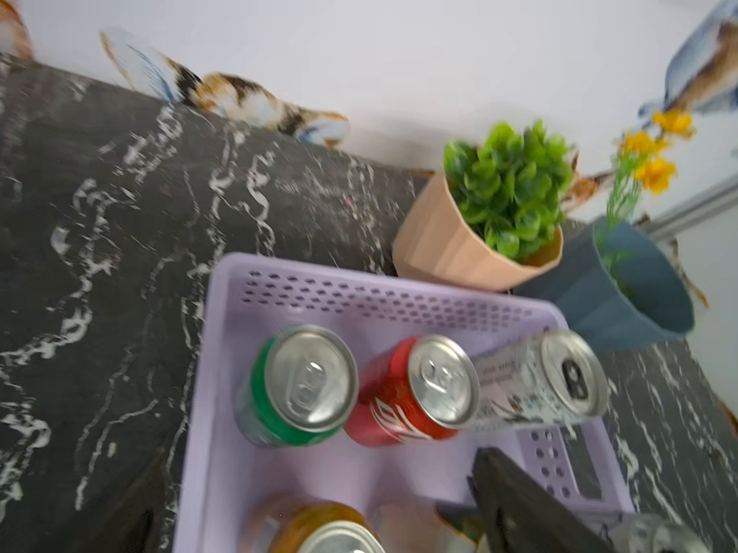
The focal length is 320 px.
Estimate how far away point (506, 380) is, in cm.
22.1
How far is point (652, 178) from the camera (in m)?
0.288
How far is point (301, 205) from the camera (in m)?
0.380
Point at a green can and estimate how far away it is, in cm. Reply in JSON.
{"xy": [298, 392], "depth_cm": 17.4}
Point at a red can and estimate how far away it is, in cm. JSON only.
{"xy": [420, 384], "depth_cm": 20.2}
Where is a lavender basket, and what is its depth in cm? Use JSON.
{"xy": [265, 294], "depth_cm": 27.5}
